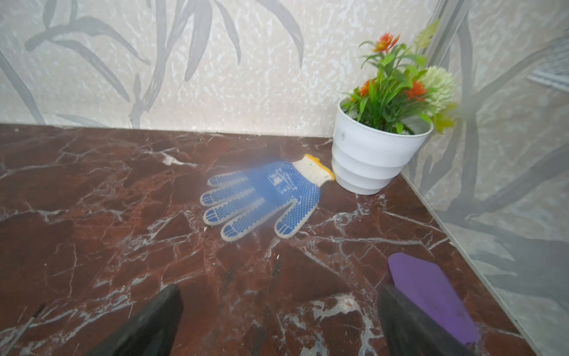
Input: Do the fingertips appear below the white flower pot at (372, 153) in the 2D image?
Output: yes
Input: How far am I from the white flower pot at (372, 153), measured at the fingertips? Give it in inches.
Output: approximately 9.1 inches
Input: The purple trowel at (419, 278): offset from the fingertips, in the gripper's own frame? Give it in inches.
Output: 6.1 inches right, 4.1 inches down, 3.6 inches forward
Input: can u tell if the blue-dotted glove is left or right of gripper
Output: left
